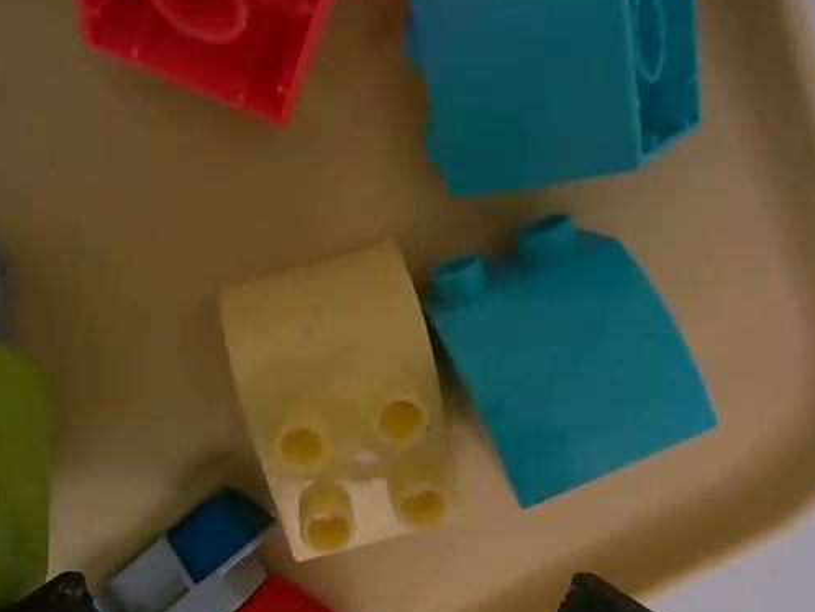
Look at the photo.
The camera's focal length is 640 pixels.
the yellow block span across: 3.2 cm
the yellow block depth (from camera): 10.4 cm
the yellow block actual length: 4.9 cm
